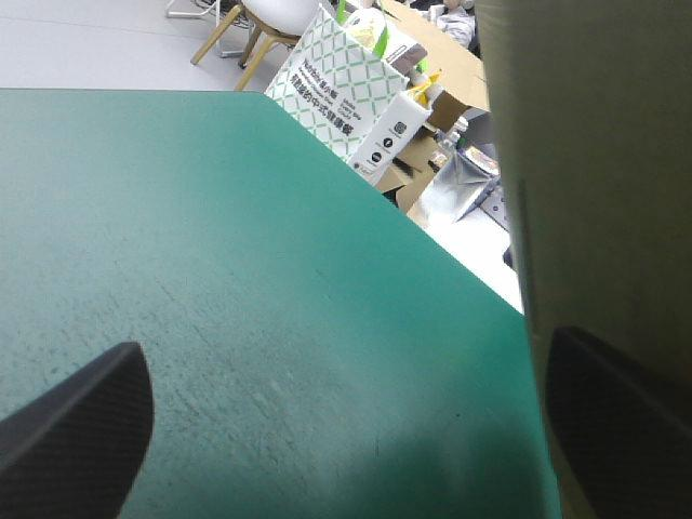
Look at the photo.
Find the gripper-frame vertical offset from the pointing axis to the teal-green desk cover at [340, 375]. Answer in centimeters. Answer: Down by 22.7 cm.
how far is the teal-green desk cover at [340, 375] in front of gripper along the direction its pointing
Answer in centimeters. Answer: Approx. 31.5 cm.
